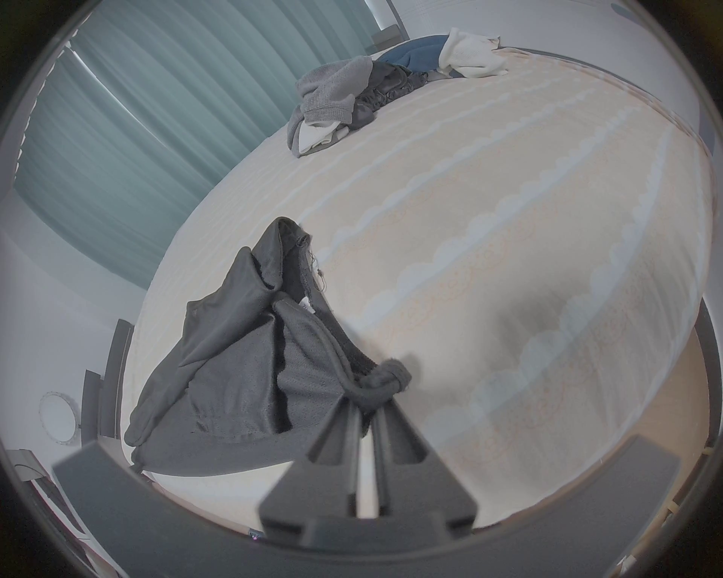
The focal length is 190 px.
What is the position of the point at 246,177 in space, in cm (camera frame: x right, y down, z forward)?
(-37.4, -36.6, 52.7)

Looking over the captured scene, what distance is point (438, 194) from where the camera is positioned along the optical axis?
0.141m

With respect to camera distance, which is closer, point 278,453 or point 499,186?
point 278,453

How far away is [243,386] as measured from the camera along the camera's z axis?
0.119 meters

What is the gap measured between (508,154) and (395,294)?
16.6 cm

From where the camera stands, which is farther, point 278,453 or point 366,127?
point 366,127

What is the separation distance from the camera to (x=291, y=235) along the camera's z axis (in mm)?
190

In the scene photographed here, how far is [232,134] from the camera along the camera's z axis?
96.2 cm

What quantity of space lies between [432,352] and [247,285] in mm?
151

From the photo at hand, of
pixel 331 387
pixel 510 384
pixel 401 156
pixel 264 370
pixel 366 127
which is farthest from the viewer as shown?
pixel 366 127

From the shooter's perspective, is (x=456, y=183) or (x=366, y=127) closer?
(x=456, y=183)

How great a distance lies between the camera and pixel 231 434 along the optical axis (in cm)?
10.6

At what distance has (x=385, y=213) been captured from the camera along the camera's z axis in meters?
0.157

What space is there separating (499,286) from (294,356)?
130mm

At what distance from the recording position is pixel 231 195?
0.512 metres

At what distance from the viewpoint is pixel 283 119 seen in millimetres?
1020

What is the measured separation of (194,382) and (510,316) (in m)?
0.274

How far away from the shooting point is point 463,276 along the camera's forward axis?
104 mm

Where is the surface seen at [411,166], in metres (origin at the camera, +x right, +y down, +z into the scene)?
(0.050, -0.122, 0.172)

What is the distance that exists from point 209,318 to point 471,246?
0.852ft

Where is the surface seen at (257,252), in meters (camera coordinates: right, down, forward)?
(-0.105, -0.037, 0.181)

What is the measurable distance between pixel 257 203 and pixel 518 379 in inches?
16.33

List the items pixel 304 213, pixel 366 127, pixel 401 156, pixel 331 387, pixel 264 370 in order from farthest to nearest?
pixel 366 127 → pixel 304 213 → pixel 401 156 → pixel 264 370 → pixel 331 387
